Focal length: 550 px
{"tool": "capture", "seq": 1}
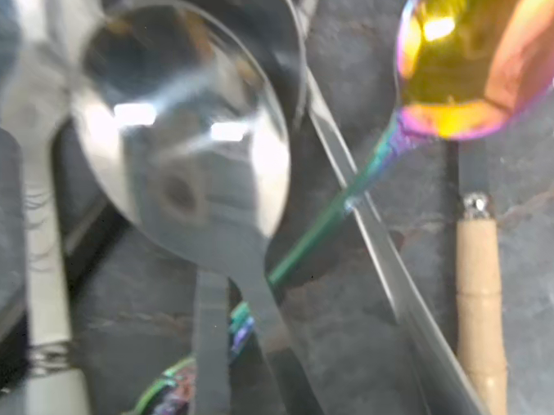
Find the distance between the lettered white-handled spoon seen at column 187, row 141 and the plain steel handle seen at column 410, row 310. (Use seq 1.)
~6.1 centimeters
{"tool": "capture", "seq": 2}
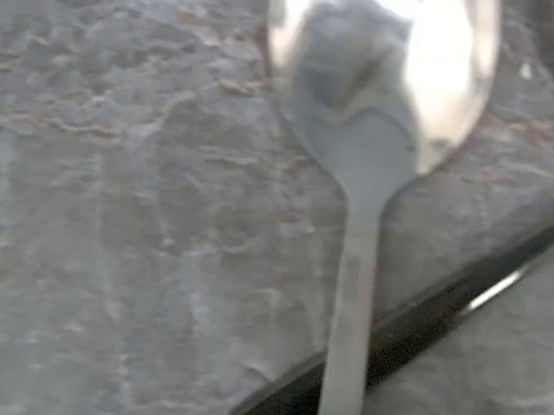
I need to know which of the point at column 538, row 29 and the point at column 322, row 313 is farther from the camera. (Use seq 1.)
the point at column 322, row 313
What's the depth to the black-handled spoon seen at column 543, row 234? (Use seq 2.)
~9.3 centimeters
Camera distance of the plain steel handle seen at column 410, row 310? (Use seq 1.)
~12.6 centimeters
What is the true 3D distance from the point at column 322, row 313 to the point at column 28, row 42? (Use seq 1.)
~8.5 centimeters
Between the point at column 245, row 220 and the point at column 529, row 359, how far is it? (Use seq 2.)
~5.7 centimeters
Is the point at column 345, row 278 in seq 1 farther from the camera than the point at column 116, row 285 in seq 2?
yes
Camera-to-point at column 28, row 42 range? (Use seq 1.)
~13.1 centimeters
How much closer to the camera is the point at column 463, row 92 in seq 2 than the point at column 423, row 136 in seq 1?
3.1 centimeters
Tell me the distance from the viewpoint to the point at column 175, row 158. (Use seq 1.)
~10.7 centimeters
